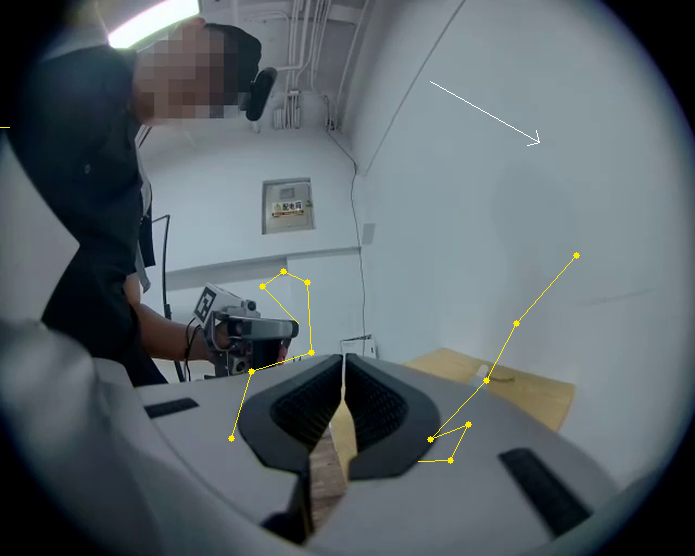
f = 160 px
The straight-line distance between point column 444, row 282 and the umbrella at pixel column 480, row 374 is 42.8 centimeters.
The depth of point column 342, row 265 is 145.1 centimeters.
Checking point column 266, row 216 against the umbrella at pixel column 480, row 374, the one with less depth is the umbrella at pixel column 480, row 374.
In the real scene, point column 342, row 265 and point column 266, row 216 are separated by 82.4 centimeters, point to point.
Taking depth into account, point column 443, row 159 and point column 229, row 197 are 171.2 centimeters apart.
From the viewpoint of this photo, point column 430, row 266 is 78.8 centimeters away.
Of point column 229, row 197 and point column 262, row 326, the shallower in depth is point column 262, row 326.
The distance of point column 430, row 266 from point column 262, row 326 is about 80.6 centimeters.
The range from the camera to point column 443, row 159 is 57.4 centimeters.
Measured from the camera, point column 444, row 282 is 70.7 centimeters away.
